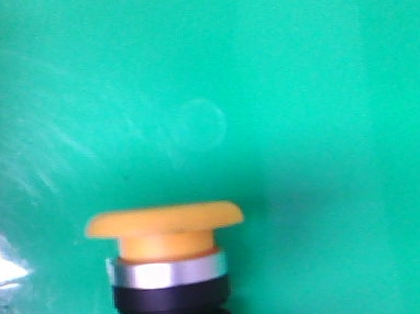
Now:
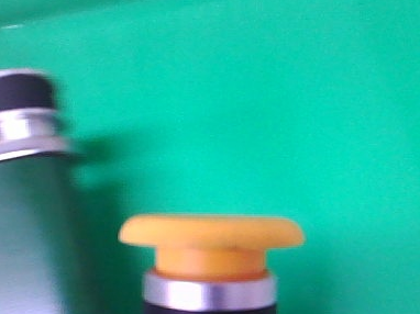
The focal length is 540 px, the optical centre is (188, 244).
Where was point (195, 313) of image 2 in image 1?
moved
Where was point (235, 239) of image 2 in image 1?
moved
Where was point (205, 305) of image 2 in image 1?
moved
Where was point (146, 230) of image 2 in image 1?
moved
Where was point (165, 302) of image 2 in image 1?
moved
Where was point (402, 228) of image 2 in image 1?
[352, 137]
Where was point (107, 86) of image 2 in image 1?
out of view
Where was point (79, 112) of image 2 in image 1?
out of view
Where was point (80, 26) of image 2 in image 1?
out of view
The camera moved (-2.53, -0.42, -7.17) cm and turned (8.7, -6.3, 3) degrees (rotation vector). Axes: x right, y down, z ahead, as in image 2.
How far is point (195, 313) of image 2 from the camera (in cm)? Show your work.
In image 1: it moved, so can't triangulate
Depth by eye ≈ 10.1 cm
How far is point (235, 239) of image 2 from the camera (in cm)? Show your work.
In image 1: it moved, so can't triangulate
Depth by eye ≈ 10.4 cm
